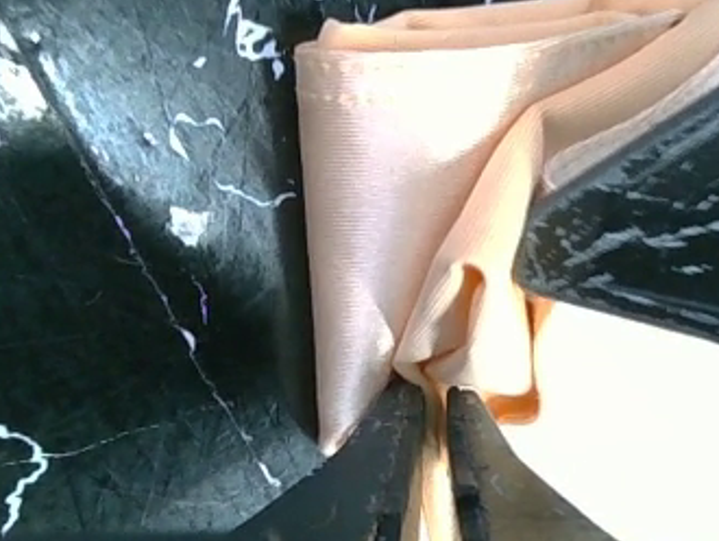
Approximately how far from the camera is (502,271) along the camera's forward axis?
0.127 metres

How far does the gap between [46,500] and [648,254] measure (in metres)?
0.097

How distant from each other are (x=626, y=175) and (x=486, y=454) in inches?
1.55

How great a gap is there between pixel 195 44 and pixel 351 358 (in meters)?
0.054

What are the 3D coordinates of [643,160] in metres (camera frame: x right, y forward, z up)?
(0.035, 0.101, 0.013)

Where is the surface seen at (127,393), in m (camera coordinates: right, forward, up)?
(-0.036, 0.137, -0.019)

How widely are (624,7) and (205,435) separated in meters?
0.104

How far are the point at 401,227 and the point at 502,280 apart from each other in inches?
0.68

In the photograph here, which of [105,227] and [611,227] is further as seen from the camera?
[105,227]

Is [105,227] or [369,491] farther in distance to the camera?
[105,227]

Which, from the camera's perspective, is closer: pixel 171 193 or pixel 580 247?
pixel 580 247

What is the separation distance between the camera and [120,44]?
0.125 meters

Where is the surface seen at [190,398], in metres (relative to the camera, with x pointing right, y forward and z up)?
(-0.027, 0.142, -0.021)

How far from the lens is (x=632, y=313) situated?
10.8cm

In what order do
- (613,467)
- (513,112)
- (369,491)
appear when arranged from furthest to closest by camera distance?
(613,467), (513,112), (369,491)

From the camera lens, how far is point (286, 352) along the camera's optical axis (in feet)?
0.487

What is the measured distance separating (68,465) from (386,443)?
0.054 meters

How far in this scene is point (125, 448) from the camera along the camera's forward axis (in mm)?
139

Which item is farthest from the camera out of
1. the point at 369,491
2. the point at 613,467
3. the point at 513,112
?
the point at 613,467

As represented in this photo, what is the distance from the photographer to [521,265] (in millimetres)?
115

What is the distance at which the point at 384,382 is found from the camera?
141mm

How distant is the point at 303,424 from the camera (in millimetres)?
153

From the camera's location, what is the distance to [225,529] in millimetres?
84
